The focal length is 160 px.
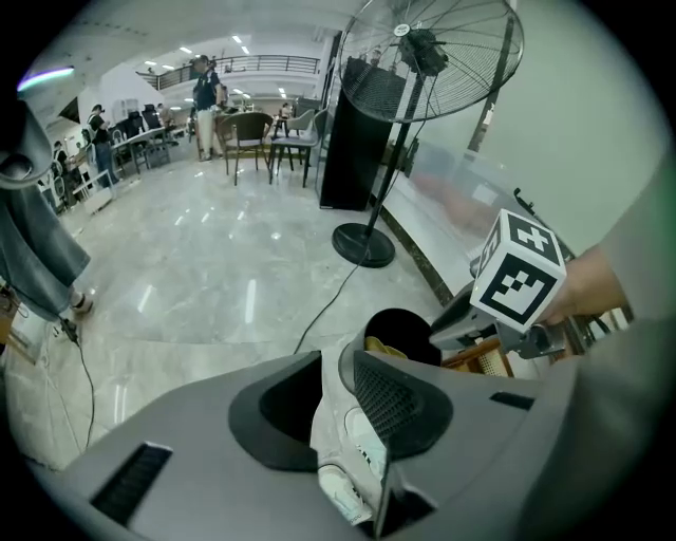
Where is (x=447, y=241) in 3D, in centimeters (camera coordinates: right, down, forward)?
(57.8, -16.2, 73.2)

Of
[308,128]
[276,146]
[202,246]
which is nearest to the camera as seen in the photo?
[202,246]

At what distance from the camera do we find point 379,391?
0.079 metres

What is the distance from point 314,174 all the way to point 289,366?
2.167m

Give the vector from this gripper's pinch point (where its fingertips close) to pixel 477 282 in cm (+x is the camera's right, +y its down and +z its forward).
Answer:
(13.2, -4.3, 1.9)

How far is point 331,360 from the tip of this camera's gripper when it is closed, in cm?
48.0

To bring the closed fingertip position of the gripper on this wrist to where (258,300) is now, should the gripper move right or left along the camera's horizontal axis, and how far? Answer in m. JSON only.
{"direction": "left", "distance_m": 0.329}

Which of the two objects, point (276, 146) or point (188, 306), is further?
point (276, 146)

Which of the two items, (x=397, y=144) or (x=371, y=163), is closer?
(x=397, y=144)

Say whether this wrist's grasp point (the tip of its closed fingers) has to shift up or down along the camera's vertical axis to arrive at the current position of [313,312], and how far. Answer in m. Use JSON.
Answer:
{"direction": "down", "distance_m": 0.107}

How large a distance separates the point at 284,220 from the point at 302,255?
0.362 metres

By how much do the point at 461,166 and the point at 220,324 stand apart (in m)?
1.095

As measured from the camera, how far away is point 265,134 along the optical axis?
4.094 ft

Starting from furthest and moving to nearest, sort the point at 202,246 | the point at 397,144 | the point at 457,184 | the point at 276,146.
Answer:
the point at 276,146
the point at 202,246
the point at 397,144
the point at 457,184

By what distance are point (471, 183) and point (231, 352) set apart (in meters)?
1.030

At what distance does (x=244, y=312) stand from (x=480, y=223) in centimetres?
96.7

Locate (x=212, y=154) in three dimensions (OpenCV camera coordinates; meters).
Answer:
(-2.086, -1.987, 1.926)

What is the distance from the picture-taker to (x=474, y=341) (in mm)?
152

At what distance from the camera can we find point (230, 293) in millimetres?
605

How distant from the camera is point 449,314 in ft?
0.699

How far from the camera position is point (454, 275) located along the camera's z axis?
2.303 feet

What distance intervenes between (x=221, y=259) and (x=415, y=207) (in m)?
1.165

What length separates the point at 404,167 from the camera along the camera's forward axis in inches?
42.83

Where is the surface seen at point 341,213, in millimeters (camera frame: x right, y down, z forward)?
(39, -465, 1226)

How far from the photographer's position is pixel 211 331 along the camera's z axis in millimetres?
489

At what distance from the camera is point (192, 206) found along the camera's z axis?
3.198 ft

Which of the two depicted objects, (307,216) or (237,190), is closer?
(307,216)
